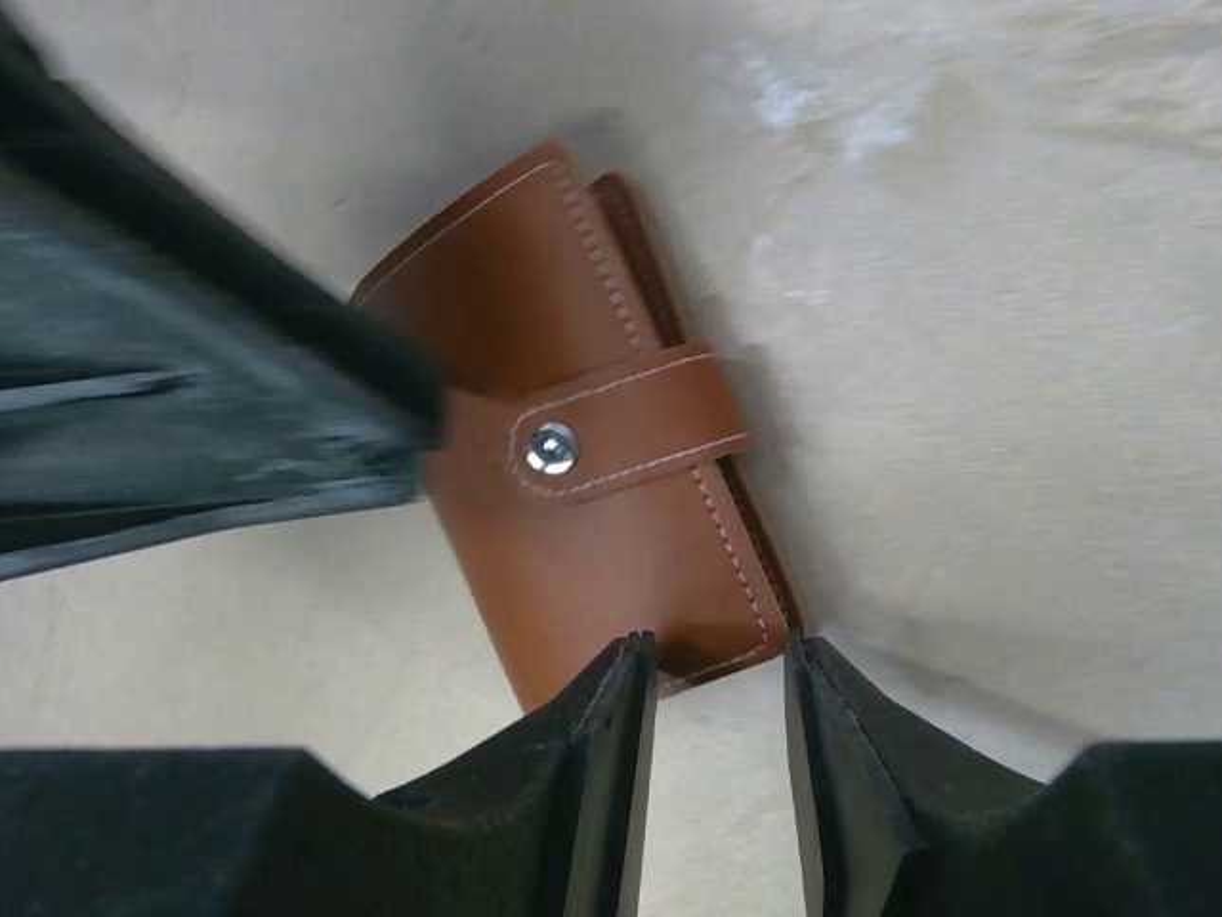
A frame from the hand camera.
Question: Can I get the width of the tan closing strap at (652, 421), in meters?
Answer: 0.021 m

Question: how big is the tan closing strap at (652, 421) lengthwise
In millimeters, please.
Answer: 44 mm

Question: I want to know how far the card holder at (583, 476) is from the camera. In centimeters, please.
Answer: 15.5 cm

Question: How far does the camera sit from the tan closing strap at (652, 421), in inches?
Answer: 6.0 in

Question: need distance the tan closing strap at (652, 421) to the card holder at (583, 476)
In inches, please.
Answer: 0.7 in

